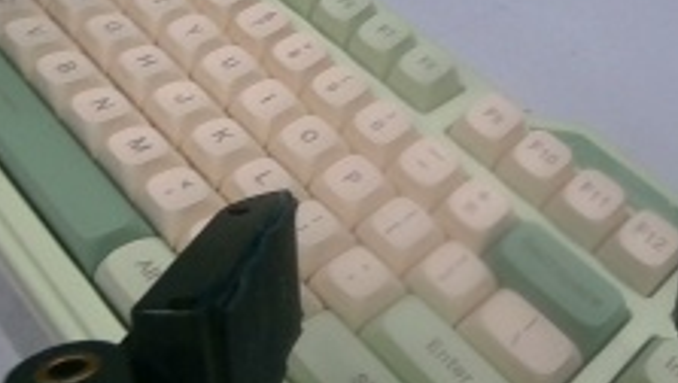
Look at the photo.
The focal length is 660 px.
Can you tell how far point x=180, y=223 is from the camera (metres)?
0.170 metres.

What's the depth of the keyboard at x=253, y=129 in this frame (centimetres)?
19.5 centimetres.

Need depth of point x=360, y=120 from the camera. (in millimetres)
192 millimetres.

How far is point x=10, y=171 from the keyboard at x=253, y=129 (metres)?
0.062 metres.

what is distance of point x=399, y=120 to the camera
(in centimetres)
19.1 centimetres.

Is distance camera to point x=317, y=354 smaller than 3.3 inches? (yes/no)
No.

